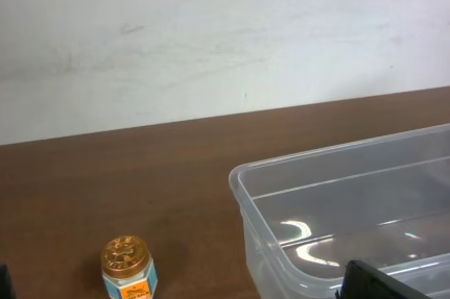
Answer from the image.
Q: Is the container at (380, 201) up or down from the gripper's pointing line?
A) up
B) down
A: B)
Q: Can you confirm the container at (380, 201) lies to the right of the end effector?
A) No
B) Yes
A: B)
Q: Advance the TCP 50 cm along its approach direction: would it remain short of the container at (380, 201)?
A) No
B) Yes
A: A)
